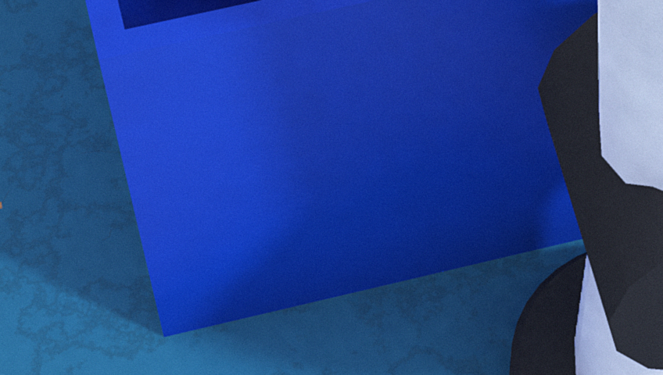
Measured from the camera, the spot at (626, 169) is 25.9 in away.
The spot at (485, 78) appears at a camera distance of 30.7 in.
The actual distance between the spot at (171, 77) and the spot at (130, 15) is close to 11.5 in.
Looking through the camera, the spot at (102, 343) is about 34.9 in away.
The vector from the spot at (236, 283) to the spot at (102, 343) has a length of 3.1 in.
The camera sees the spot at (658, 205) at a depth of 25.6 in.
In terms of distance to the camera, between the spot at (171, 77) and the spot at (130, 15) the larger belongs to the spot at (130, 15).
